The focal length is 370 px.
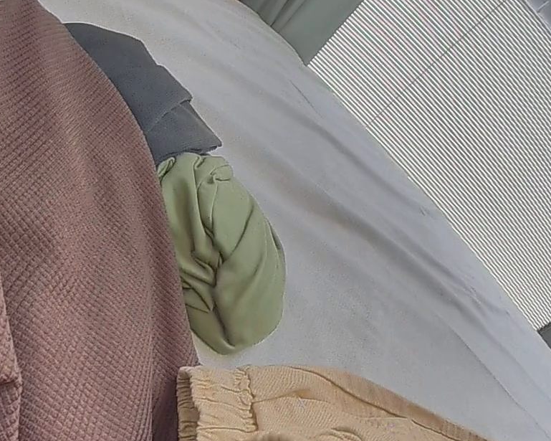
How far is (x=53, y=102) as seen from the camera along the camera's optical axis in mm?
154

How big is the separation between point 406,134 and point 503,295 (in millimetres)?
589

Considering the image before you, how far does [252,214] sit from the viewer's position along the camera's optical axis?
243mm

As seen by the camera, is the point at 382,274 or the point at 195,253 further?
the point at 382,274

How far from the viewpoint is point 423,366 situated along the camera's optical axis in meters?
0.33

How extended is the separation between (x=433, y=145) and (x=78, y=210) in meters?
1.15

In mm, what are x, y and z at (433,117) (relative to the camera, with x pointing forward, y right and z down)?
(1091, 477, -334)

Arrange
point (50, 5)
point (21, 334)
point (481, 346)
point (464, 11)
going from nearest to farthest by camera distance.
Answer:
point (21, 334), point (50, 5), point (481, 346), point (464, 11)

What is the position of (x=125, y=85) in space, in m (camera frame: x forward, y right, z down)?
(0.221, -0.092, -0.083)

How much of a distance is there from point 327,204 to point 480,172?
0.90 meters

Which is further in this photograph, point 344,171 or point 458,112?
point 458,112

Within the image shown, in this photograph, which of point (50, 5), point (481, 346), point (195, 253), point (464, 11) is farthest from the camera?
point (464, 11)

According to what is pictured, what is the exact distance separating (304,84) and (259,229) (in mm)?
675

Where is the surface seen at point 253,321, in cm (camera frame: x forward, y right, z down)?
(21.3, -1.4, 5.8)

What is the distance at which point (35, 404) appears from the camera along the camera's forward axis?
9.3cm

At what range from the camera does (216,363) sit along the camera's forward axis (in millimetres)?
198

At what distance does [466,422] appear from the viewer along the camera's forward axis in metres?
0.31

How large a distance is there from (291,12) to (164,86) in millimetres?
921

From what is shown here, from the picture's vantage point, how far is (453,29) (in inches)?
39.03

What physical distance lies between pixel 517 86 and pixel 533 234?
1.658ft

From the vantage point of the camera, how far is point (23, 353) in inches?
3.79

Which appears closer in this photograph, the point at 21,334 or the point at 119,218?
the point at 21,334

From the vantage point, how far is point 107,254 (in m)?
0.15
